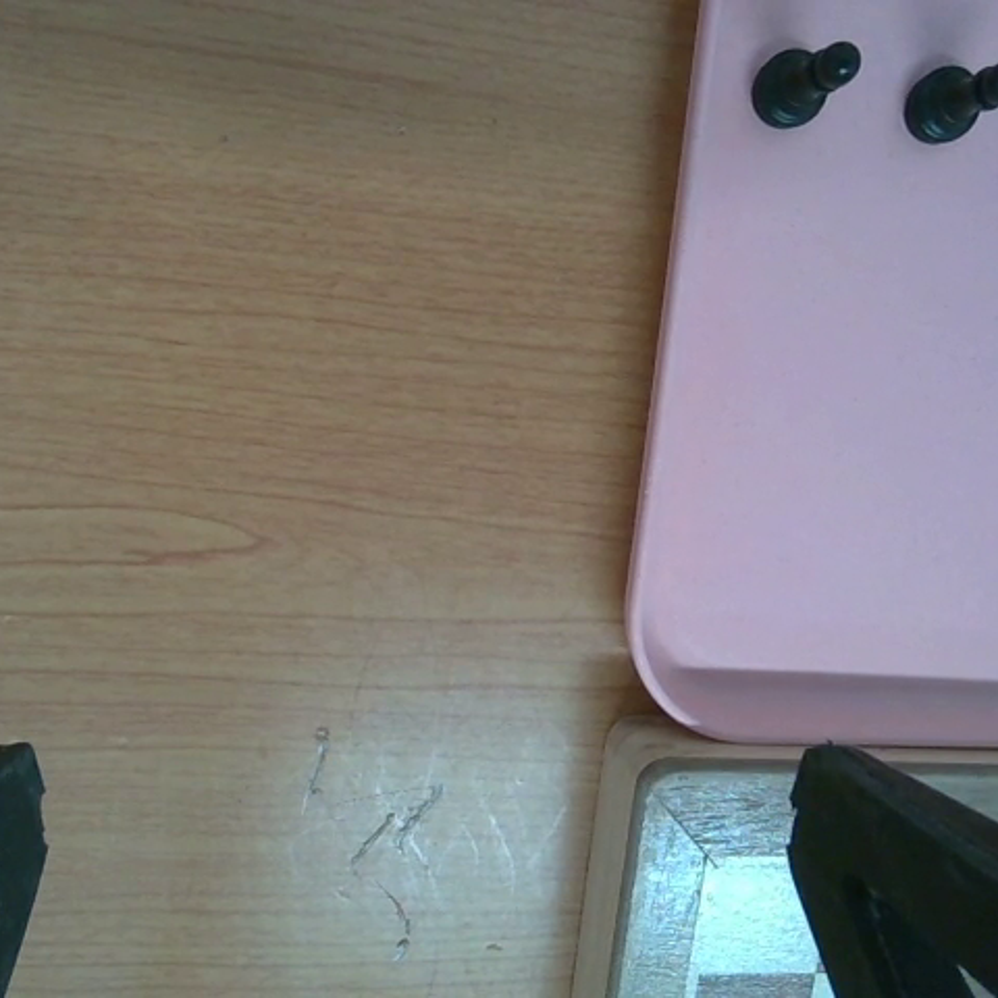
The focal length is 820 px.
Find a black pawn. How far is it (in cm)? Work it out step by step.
Location: (791, 88)
Edges: (780, 54), (824, 99)
Size in pixels = sqrt((824 - 780)^2 + (99 - 54)^2) = 63 px
Physical size ≈ 1.3 cm
Depth = focal length * physical size / size in pixels = 820 * 1.3 / 63 = 16.9 cm
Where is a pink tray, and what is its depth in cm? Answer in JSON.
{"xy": [861, 545], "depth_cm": 20.2}
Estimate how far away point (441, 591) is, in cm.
19.6
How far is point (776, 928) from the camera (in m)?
0.196
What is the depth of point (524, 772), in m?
0.208
